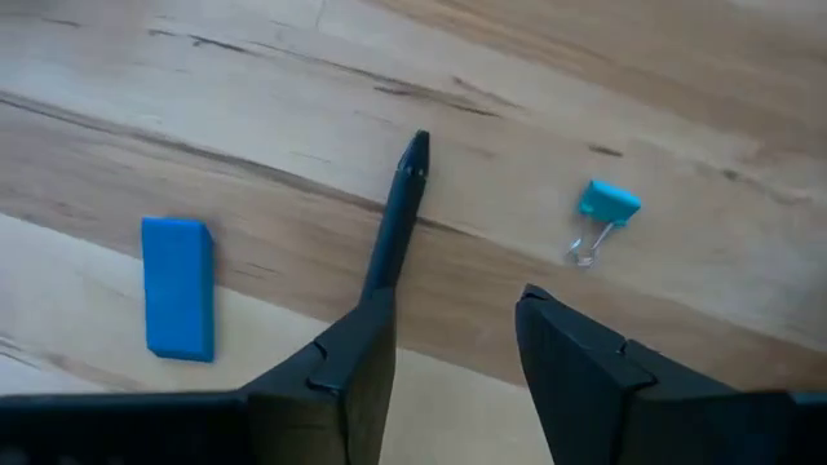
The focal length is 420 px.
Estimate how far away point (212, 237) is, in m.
0.13
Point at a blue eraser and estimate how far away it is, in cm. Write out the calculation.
Location: (177, 284)
Edges: (145, 289), (213, 289)
Size in pixels = 213 − 145 = 68 px
True size ≈ 2.1 cm
Distance = focal length × true size / size in pixels = 420 × 2.1 / 68 = 13.0 cm
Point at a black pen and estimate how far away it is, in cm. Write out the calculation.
Location: (396, 215)
Edges: (383, 212), (415, 221)
Size in pixels = √((415 − 383)² + (221 − 212)²) = 33 px
True size ≈ 1.0 cm
Distance = focal length × true size / size in pixels = 420 × 1.0 / 33 = 12.7 cm
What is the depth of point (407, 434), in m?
0.14
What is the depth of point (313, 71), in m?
0.12
